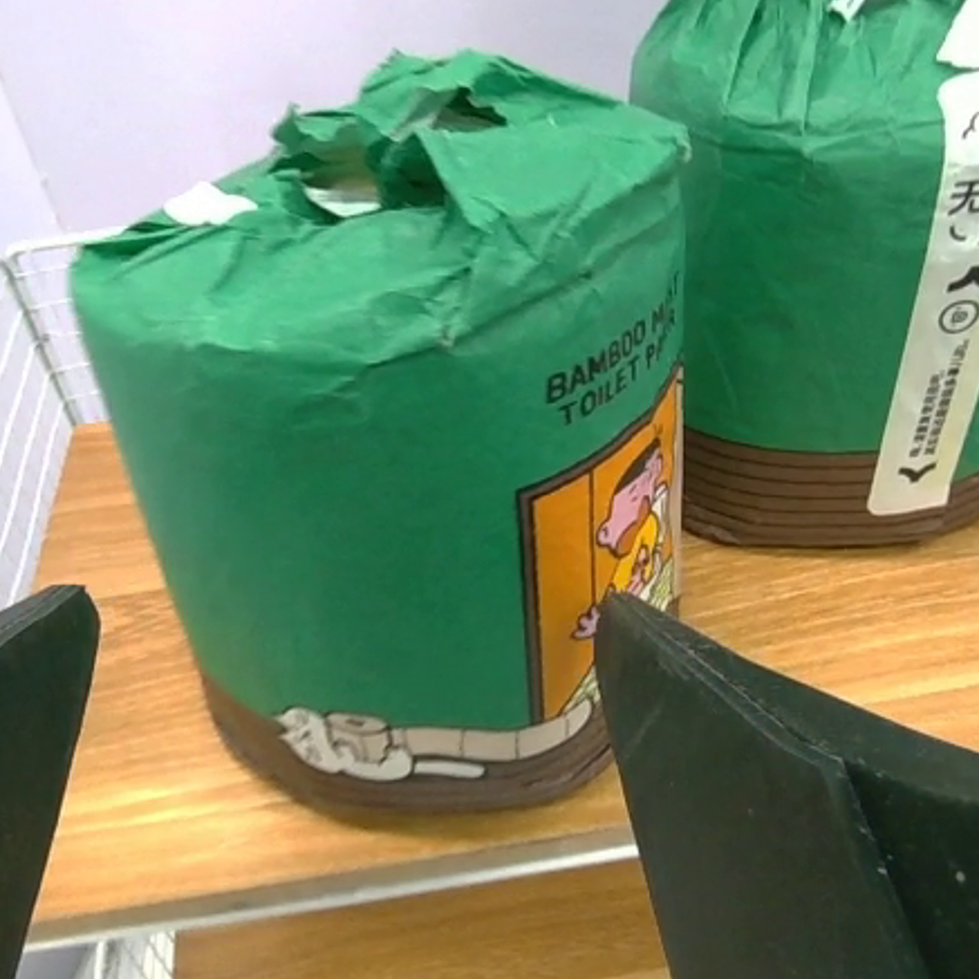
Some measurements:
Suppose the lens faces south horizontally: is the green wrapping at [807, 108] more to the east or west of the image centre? West.
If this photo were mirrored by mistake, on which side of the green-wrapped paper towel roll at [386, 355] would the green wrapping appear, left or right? Left.
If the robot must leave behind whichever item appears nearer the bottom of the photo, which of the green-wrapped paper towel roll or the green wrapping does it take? The green wrapping.
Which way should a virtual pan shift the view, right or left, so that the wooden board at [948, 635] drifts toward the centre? Right.
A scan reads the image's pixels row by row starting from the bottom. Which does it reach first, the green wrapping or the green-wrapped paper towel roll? The green-wrapped paper towel roll.
